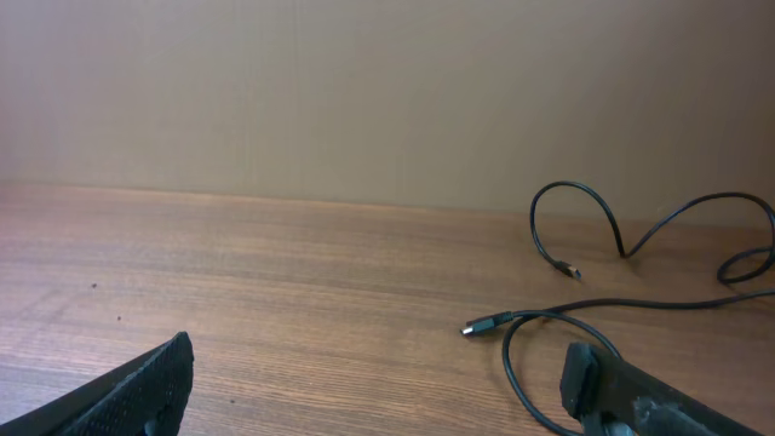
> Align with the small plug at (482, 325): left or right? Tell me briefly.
Relative to the gripper, the small plug at (482, 325) is on the right.
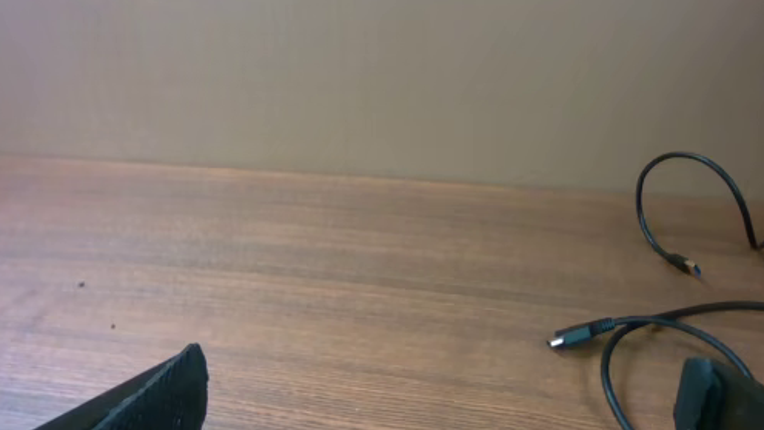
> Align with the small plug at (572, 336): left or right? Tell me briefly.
Relative to the gripper, the small plug at (572, 336) is on the right.
